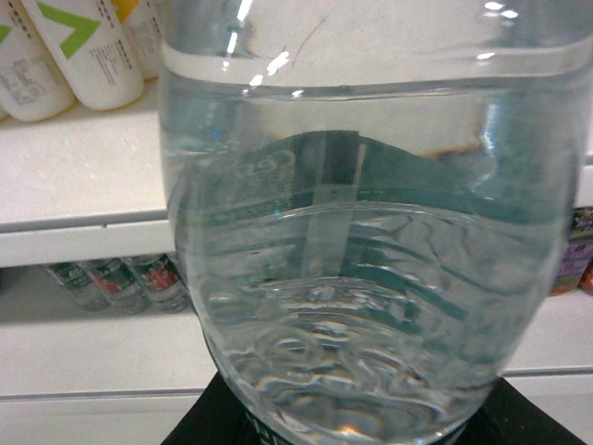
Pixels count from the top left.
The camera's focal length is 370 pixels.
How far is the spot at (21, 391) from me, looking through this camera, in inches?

19.4 inches

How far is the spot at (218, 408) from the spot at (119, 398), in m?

0.491 metres

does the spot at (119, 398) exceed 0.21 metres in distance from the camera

yes

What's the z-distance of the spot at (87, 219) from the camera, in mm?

257 millimetres

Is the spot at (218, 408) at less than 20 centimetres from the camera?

yes

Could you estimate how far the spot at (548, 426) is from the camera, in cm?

6.5 centimetres

